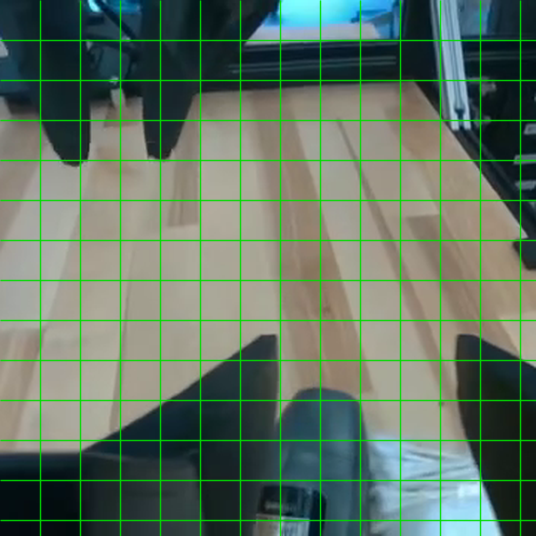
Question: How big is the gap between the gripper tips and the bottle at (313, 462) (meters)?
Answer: 0.09 metres

